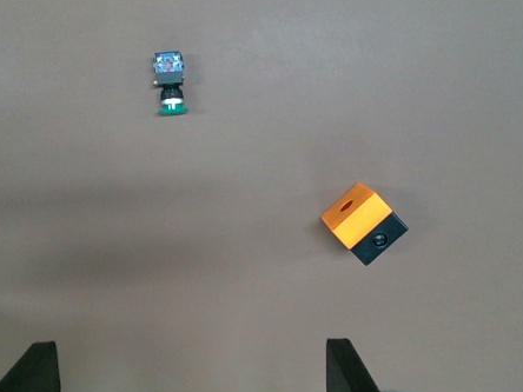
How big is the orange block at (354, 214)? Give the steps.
True span ≈ 7.0 cm
Edges: (334, 233), (377, 195)
Apparent span = √((377 − 334)² + (233 − 195)²) = 57 px
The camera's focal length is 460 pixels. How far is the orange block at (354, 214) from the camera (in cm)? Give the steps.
Distance from the camera = focal length × true span ÷ apparent span = 460 × 7.0 ÷ 57 = 56.5 cm
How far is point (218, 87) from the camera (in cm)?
60.9
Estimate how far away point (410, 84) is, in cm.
60.4
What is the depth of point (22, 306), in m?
0.667
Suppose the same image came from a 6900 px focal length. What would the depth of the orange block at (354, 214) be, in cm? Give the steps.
Distance from the camera = focal length × true span ÷ apparent span = 6900 × 7.0 ÷ 57 = 847.4 cm
